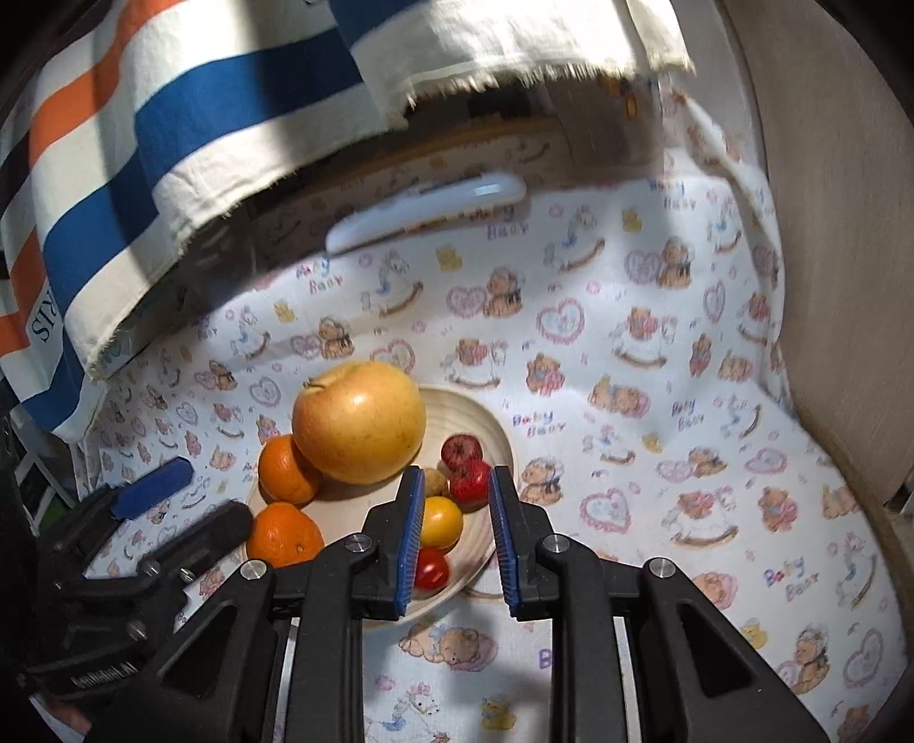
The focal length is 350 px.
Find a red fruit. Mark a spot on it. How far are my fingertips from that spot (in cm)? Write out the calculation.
Where the fingertips would meet: at (459, 482), depth ≈ 12.9 cm
Red fruit: at (461, 447), depth ≈ 21.1 cm
Forward = object depth - fingertip depth = 21.1 - 12.9 = 8.2 cm
Right of the fingertips ≈ 0.2 cm
Down from the fingertips ≈ 0.1 cm
Straight-line distance = √(forward² + right² + down²) = √(8.2² + 0.2² + 0.1²) = 8.2 cm
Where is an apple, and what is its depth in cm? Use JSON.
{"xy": [357, 416], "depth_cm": 19.1}
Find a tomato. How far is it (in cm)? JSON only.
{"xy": [429, 576], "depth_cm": 13.9}
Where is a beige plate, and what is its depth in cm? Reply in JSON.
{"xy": [341, 506], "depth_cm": 21.9}
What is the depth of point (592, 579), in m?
0.065
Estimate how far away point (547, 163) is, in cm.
26.3
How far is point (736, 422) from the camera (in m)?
0.213
